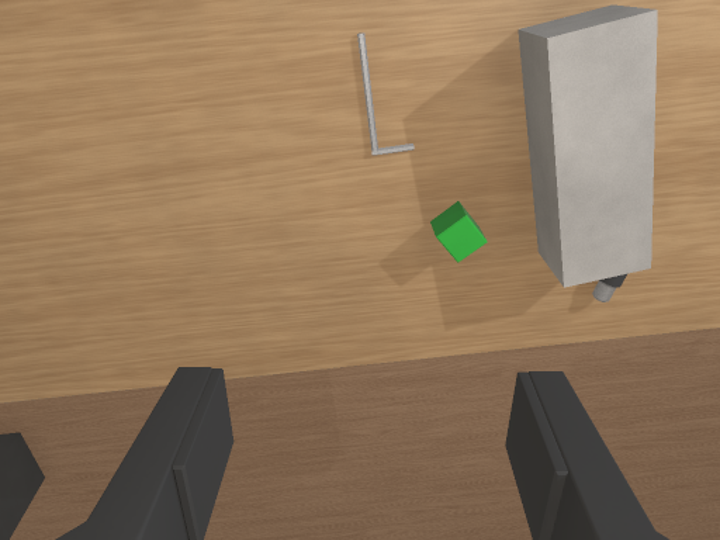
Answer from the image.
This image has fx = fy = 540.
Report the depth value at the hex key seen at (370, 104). Close to 0.302 metres.
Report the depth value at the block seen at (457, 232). Close to 0.319 metres.
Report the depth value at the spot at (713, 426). Close to 1.688 metres.
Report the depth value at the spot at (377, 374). Close to 1.536 metres.
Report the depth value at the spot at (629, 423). Close to 1.668 metres.
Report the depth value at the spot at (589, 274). Close to 0.312 metres.
